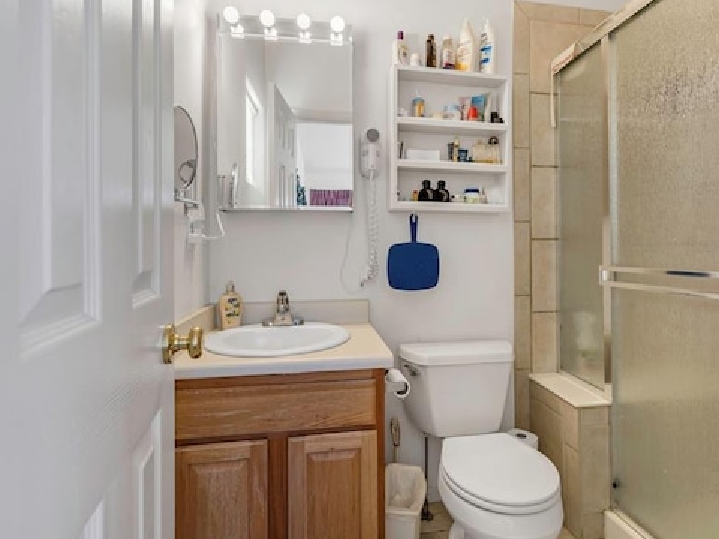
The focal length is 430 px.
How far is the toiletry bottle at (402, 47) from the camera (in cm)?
184.0
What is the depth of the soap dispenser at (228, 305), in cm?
165.9
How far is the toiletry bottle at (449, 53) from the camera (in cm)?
190.9
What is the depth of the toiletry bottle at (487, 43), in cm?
193.2
